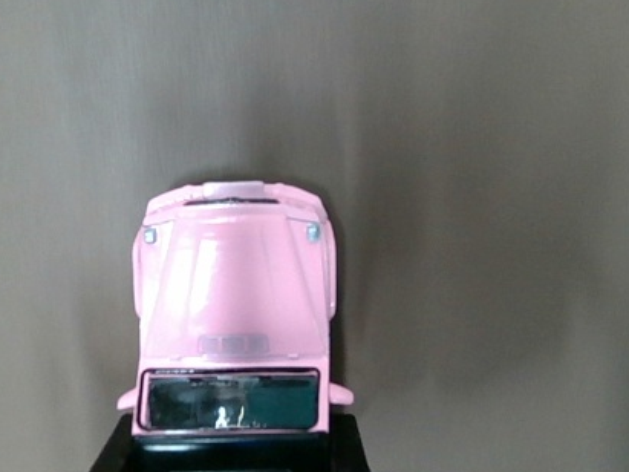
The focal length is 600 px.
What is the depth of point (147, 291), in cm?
14.1
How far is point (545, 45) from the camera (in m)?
0.147
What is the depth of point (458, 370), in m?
0.165
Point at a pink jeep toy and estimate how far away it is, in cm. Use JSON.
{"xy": [233, 258], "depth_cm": 13.7}
